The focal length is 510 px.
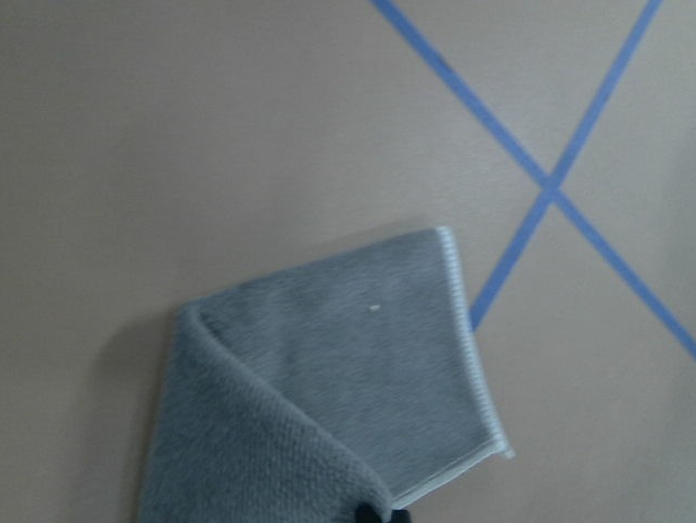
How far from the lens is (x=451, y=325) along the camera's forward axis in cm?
26.3

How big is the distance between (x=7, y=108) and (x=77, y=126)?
0.024 metres

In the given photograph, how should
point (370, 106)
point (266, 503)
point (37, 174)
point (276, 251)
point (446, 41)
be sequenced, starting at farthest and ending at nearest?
point (446, 41), point (370, 106), point (276, 251), point (37, 174), point (266, 503)

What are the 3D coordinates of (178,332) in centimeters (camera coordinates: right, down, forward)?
(-6.9, 2.9, 20.7)

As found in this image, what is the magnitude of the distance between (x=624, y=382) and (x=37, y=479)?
0.311 m

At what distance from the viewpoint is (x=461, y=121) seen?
0.915 feet

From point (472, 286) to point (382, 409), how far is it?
0.270ft

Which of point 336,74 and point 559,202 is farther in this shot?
point 559,202

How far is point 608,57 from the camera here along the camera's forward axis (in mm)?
332

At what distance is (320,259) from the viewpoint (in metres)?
0.239

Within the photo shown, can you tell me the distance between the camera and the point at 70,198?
19.9cm

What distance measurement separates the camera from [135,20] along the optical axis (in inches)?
8.44

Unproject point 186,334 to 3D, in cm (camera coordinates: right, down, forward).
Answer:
(-6.5, 2.9, 20.5)

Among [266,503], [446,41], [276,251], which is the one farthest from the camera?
[446,41]

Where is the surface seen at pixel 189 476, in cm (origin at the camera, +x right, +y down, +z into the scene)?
(-5.9, 8.0, 18.9)

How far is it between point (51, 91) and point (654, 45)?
373 mm

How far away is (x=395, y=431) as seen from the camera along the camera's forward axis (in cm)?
24.1

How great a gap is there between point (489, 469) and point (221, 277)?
0.559ft

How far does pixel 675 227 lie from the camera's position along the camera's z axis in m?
0.345

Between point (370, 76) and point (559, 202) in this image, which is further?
point (559, 202)

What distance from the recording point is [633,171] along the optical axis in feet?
1.091

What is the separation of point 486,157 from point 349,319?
0.404 feet

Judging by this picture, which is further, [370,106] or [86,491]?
[370,106]
